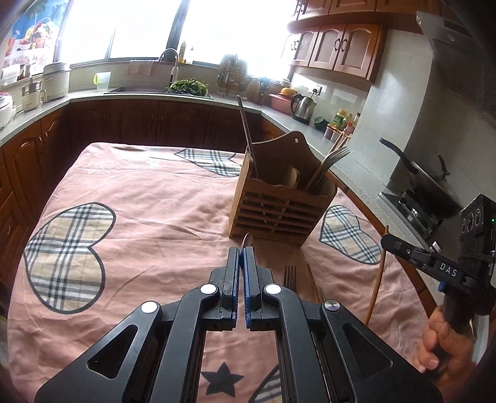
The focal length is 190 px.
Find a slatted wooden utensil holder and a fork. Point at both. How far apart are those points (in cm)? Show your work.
Slatted wooden utensil holder: at (280, 204), depth ~ 28.1 cm
Fork: at (289, 276), depth ~ 28.0 cm
Offset in the image plane ~ 11.6 cm
Depth offset = 28.1 - 28.0 = 0.1 cm
Total distance = sqrt(offset in the image plane**2 + depth offset**2) = sqrt(11.6**2 + 0.1**2) = 11.6 cm
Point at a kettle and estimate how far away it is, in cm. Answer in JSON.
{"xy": [303, 105], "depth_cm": 132.6}
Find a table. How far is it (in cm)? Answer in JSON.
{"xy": [139, 217], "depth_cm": 29.3}
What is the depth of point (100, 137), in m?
1.046
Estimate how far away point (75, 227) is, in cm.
22.7
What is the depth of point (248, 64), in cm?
135.9
